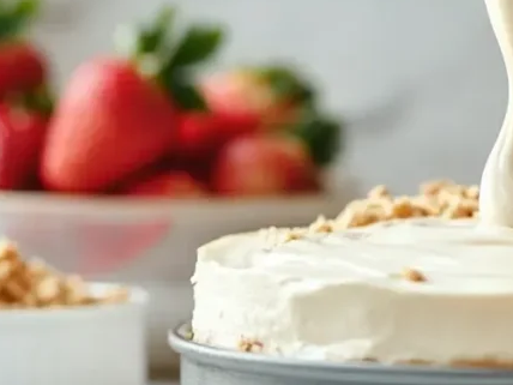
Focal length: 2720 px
The range from the camera to the red strawberry located at column 124, row 107 is 94.4cm.
Of pixel column 438, row 137 and pixel column 489, row 379, the one sitting further away is pixel column 438, row 137.
From the red strawberry located at column 124, row 107 to pixel column 489, row 379 it is 32.6cm.
The actual distance between pixel column 486, row 374 and pixel column 470, row 139 is close to 62.0cm.
Seen from the camera, pixel column 486, row 374 lies at a depth of 65.6cm.
The distance from the camera to pixel column 470, row 139 is 127.2cm.
